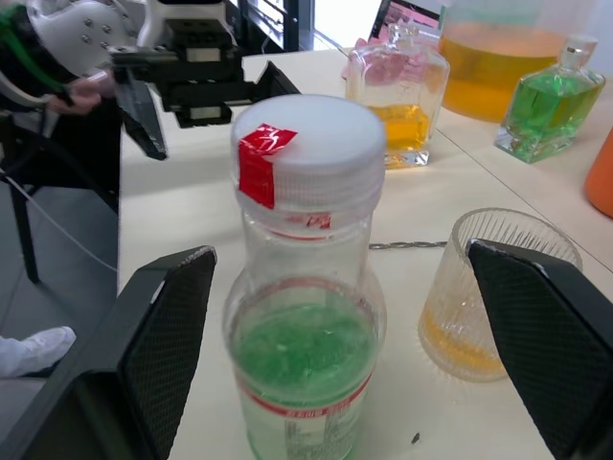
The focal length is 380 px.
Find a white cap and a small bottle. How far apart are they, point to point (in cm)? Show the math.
White cap: at (329, 172), depth ≈ 8.2 cm
Small bottle: at (554, 98), depth ≈ 40.1 cm
Gap in the image plane ≈ 29.0 cm
Depth gap = 40.1 − 8.2 = 31.9 cm
Total distance = √(gap in the image plane² + depth gap²) = √(29.0² + 31.9²) = 43.1 cm
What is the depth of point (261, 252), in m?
0.110
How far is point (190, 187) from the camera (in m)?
0.390
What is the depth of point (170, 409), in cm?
7.0
